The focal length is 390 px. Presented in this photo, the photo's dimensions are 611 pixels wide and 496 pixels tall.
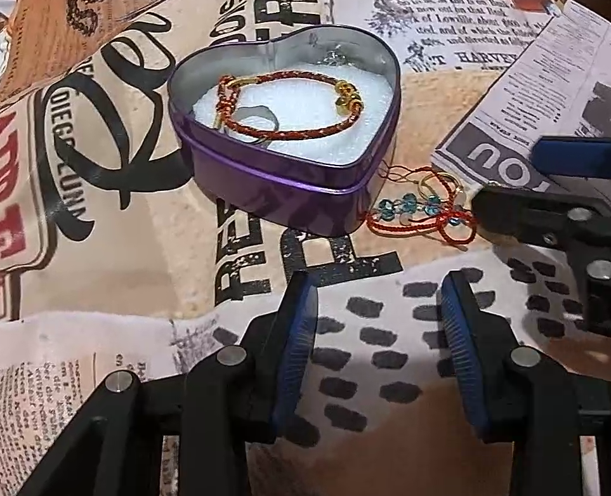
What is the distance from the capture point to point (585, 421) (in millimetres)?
59

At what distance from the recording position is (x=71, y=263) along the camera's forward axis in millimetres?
160

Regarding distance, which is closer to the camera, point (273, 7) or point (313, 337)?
point (313, 337)

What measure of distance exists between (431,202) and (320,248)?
5.1cm

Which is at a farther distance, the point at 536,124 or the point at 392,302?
the point at 536,124

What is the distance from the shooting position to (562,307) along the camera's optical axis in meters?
0.119

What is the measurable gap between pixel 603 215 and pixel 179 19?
0.925 feet

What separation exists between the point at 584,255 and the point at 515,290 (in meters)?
0.043

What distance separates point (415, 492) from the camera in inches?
3.50

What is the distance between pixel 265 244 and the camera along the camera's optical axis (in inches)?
5.60

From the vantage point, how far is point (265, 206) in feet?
0.463

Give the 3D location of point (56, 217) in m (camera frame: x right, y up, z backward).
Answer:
(-0.133, 0.010, -0.176)

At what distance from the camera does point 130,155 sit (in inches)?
7.45

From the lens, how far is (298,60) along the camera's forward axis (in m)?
0.172

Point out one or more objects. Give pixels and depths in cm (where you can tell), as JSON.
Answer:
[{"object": "bedspread", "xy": [62, 283], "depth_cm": 15.0}, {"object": "purple heart-shaped tin", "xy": [278, 182], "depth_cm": 12.7}, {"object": "red-and-gold bracelet", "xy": [290, 110]}]

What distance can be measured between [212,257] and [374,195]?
0.069 m

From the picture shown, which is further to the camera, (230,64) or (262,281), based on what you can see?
(230,64)

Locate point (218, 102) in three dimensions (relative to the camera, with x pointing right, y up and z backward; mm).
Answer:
(-38, 58, -150)
